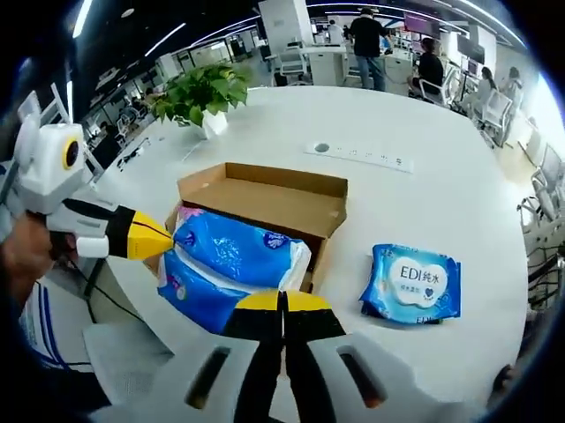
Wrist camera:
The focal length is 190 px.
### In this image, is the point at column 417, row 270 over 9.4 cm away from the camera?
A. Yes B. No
A.

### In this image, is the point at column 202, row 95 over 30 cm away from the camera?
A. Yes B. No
A.

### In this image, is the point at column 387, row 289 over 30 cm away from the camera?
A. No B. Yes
A.

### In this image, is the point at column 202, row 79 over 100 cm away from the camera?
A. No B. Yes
A.

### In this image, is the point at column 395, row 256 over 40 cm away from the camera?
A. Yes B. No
B.

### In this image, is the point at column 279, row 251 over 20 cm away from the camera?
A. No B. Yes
A.

